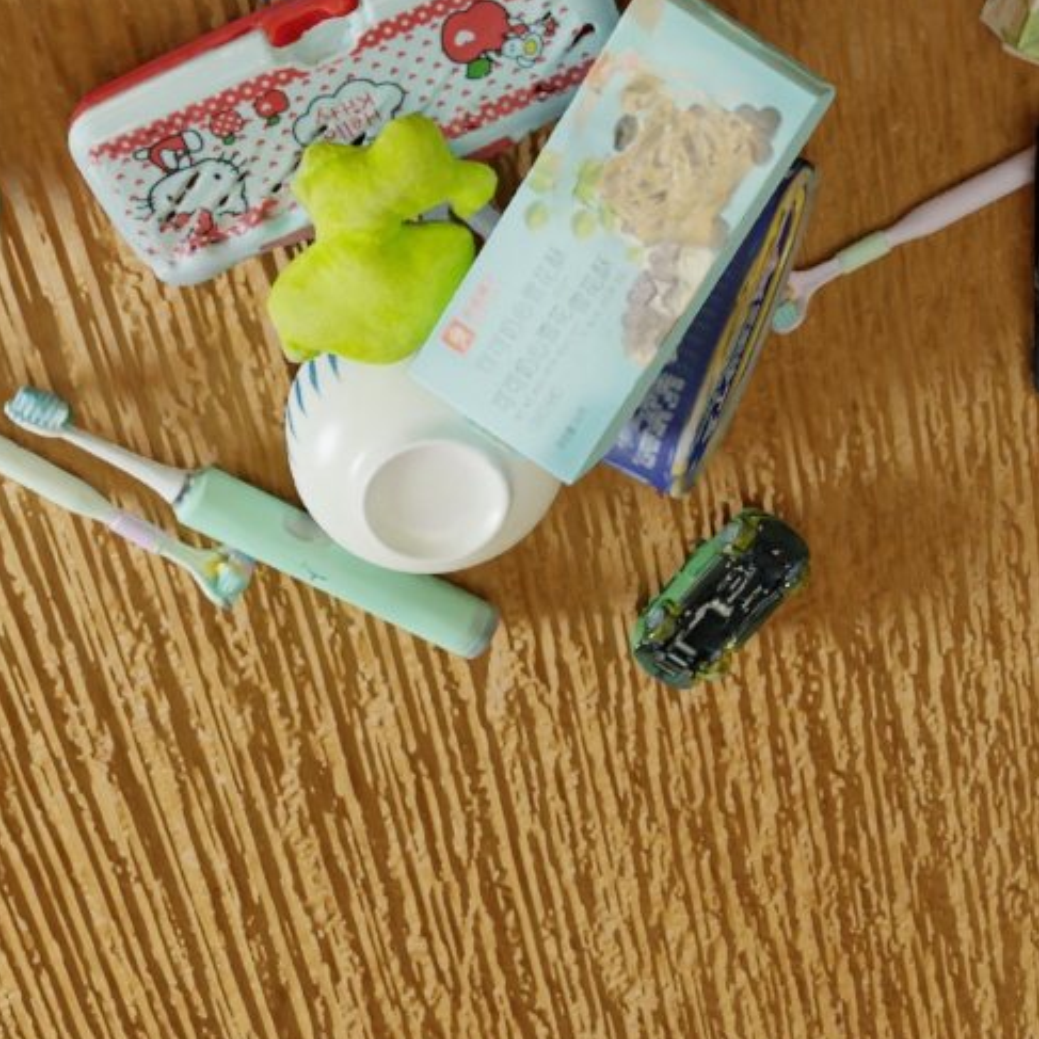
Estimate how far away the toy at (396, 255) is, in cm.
71.9
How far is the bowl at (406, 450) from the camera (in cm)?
78.5
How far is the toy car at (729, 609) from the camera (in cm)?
86.0
